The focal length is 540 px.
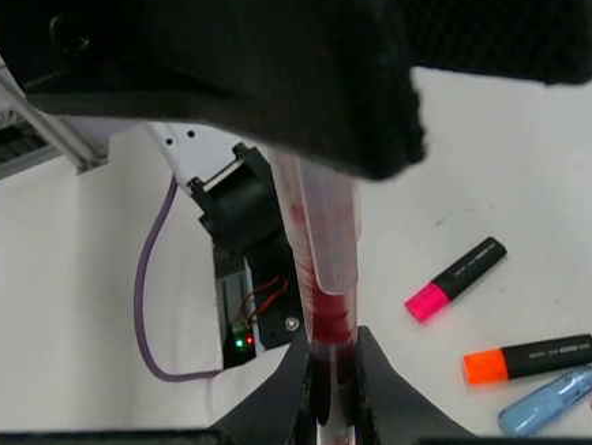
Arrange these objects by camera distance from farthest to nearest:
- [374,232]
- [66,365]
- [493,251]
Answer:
[66,365] → [374,232] → [493,251]

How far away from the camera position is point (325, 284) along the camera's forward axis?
0.10 meters

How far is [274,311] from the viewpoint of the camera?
522 millimetres

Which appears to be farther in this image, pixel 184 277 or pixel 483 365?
pixel 184 277

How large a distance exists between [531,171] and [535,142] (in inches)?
1.48

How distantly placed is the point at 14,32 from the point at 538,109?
573 mm

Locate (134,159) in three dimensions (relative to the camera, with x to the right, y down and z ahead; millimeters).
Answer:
(-213, -83, 739)

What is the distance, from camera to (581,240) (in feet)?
1.52

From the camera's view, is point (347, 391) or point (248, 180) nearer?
point (347, 391)

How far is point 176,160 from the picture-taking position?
1.464 feet

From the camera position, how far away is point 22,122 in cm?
100.7

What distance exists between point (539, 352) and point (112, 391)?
41.2 centimetres

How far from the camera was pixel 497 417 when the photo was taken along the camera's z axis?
1.331 ft

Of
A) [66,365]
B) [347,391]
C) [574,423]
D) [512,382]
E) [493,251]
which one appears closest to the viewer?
[347,391]

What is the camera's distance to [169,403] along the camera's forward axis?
1.694ft

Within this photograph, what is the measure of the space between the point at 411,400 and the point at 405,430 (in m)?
0.01

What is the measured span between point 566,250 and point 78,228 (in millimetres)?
577

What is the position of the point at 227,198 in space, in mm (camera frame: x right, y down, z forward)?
(-55, -19, 446)

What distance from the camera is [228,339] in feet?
1.76

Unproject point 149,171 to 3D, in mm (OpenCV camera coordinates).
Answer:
(-187, -65, 716)

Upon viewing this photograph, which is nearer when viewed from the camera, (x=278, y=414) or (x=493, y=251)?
(x=278, y=414)

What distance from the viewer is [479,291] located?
18.58 inches

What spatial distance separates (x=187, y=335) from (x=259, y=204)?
0.614 ft
